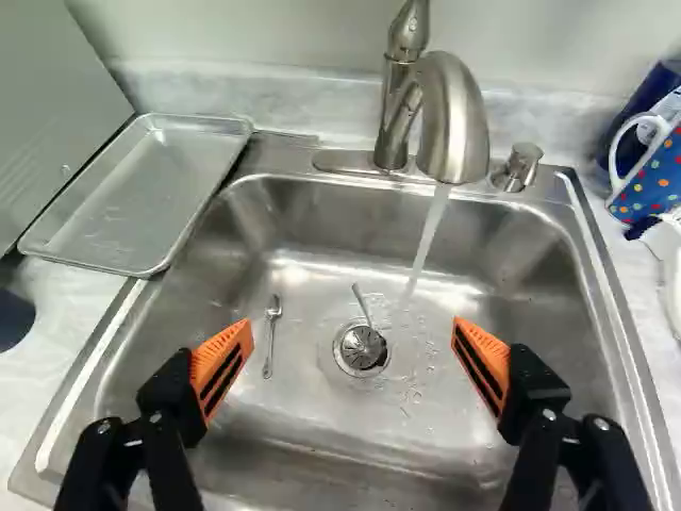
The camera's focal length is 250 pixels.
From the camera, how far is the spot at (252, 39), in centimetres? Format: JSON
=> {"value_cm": 39}
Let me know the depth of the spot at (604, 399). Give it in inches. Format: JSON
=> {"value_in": 10}
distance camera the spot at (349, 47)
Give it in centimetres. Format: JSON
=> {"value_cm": 38}
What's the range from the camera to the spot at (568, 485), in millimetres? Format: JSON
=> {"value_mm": 236}
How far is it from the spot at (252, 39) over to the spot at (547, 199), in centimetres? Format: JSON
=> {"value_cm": 53}
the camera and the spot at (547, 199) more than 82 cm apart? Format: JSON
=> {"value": false}
